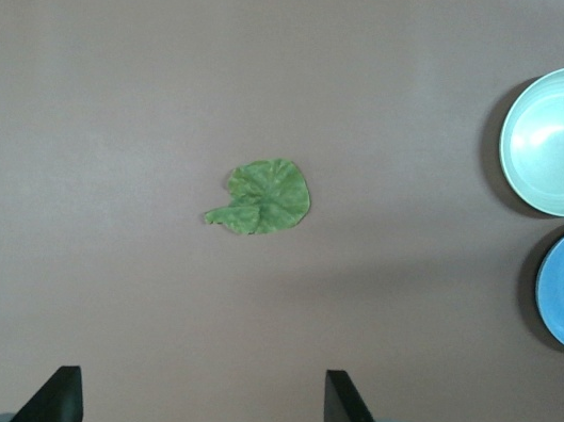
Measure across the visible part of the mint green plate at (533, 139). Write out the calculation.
Physical size ≈ 16.6 cm
Edges: (534, 82), (534, 207)
Size in pixels = 207 − 82 = 125 px
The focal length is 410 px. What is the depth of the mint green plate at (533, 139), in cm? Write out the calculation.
Distance from the camera = focal length × physical size ÷ size in pixels = 410 × 16.6 ÷ 125 = 54.4 cm
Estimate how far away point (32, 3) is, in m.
0.57
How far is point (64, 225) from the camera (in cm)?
59.5
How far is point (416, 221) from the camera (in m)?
0.58
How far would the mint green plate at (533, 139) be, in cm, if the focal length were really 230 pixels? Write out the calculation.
Distance from the camera = focal length × physical size ÷ size in pixels = 230 × 16.6 ÷ 125 = 30.5 cm
